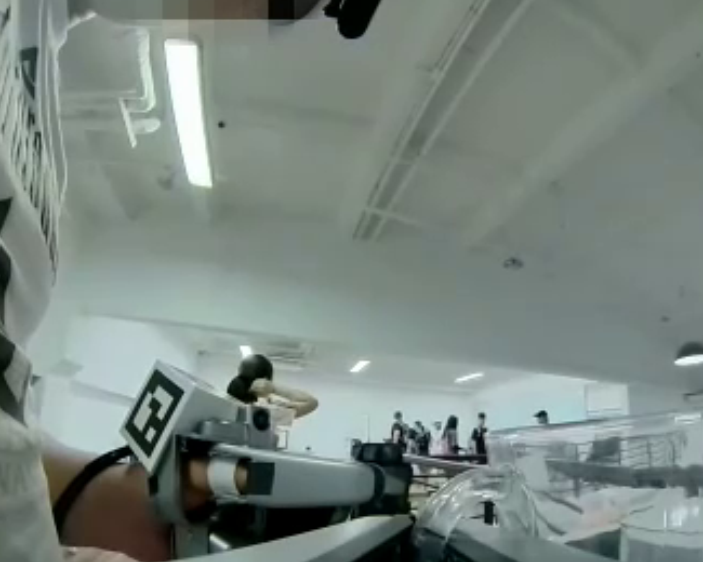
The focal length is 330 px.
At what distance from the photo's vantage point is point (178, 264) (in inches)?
138.22

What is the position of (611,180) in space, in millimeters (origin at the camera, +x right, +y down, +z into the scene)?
(2393, -1106, 2560)

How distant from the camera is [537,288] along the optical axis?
4.022 meters

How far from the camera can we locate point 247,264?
3603mm

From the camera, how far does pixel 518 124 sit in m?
2.422

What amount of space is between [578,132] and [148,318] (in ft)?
14.390

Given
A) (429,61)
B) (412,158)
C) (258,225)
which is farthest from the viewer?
(258,225)

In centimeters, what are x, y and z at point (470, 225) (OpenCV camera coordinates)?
(132.9, -66.9, 362.8)

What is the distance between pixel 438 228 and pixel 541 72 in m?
1.953

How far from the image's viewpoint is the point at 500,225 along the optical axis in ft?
11.054

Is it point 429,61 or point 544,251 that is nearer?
point 429,61

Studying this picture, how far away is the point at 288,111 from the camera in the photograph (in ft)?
8.543

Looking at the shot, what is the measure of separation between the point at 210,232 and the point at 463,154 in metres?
2.685

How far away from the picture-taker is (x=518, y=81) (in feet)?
6.925

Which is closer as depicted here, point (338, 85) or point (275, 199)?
point (338, 85)

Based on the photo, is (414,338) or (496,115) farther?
(414,338)

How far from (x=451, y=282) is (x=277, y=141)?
2.409m

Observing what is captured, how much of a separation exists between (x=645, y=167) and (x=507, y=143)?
137.1cm

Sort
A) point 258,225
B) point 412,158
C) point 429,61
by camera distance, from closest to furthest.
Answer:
point 429,61 → point 412,158 → point 258,225

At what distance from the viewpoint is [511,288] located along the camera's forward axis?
13.012 ft

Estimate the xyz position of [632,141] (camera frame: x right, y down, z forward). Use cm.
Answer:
(228.6, -135.4, 216.3)

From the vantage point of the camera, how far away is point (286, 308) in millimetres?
3536

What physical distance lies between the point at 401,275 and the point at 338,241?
81.1 cm
